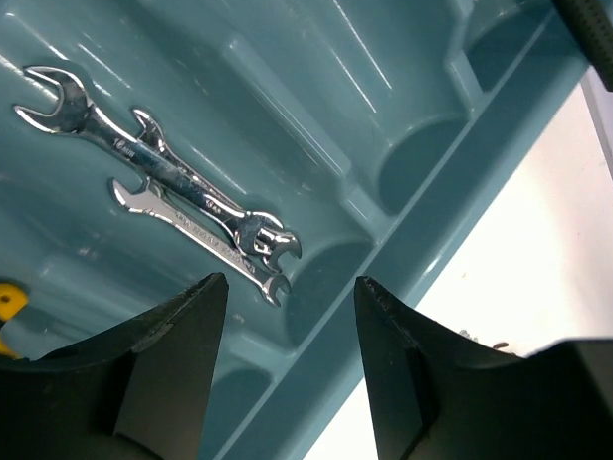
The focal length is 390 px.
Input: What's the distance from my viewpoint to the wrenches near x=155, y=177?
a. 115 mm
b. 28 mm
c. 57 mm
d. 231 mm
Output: d
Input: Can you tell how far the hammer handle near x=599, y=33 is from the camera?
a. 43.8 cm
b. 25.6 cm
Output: b
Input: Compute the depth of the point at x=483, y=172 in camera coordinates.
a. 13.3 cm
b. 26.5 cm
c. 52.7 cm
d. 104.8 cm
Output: b
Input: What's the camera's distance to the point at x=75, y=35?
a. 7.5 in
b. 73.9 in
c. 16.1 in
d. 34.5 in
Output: a
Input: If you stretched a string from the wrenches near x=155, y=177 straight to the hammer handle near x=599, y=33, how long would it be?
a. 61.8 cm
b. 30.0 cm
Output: b
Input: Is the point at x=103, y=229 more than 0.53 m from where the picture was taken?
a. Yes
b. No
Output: b
